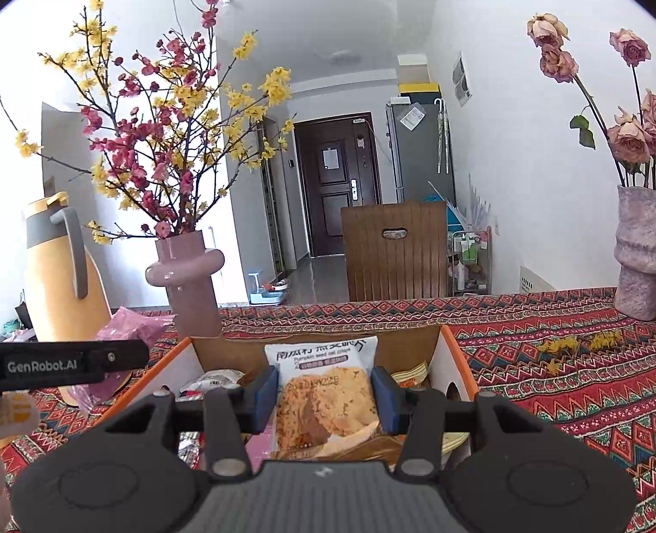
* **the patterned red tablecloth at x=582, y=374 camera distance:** 29 cm
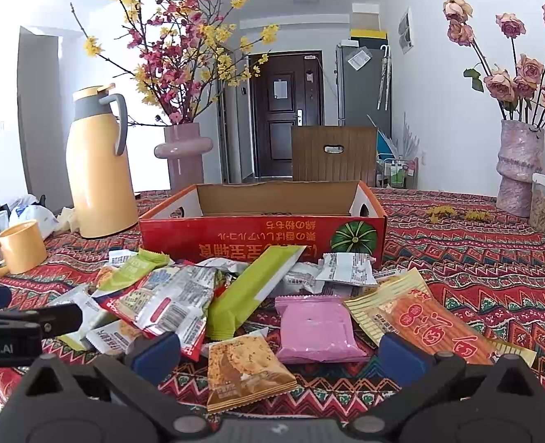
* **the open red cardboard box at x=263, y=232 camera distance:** 37 cm
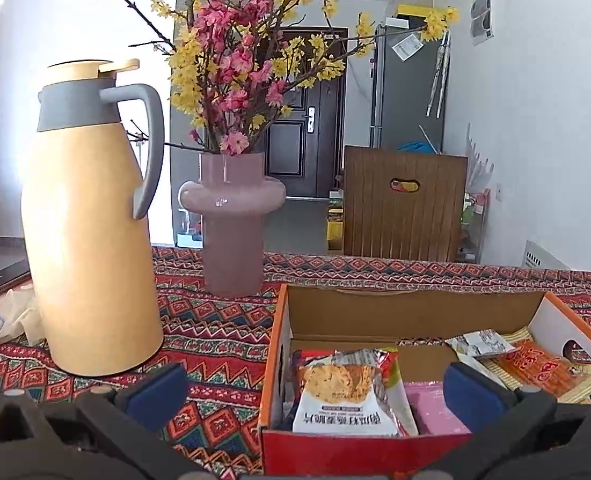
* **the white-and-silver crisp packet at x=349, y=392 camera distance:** 26 cm
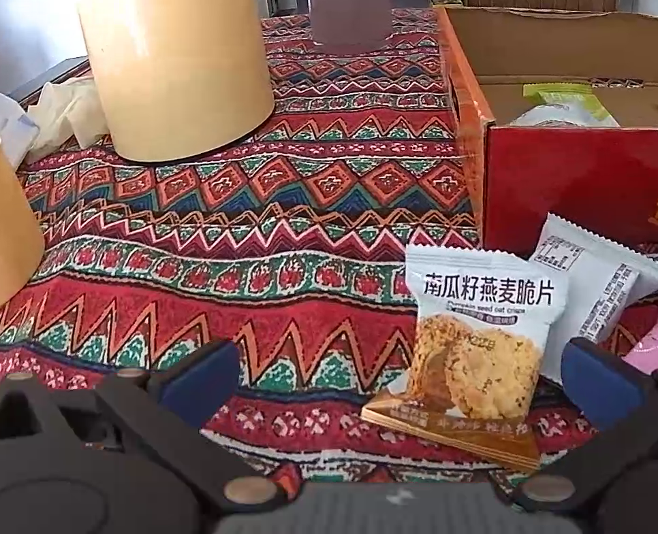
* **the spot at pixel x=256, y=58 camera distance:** 36 cm
